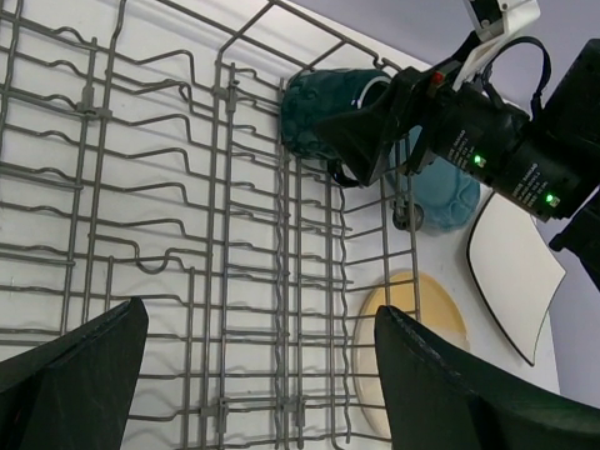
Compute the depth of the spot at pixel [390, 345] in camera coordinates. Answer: ~13.1 centimeters
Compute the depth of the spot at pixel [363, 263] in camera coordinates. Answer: ~55.3 centimeters
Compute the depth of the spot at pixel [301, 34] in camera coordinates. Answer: ~56.3 centimeters
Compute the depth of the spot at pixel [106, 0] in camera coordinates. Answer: ~41.7 centimeters
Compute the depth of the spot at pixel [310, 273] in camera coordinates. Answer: ~50.0 centimeters
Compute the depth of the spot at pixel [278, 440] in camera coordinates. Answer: ~42.9 centimeters
